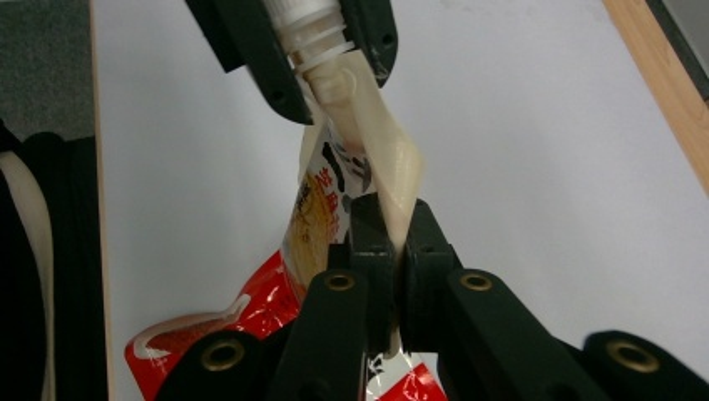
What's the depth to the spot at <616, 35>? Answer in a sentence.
I'd say 38.0 centimetres.

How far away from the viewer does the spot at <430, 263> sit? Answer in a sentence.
It's 7.3 centimetres away.

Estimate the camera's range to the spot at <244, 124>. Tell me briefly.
29.1 centimetres.

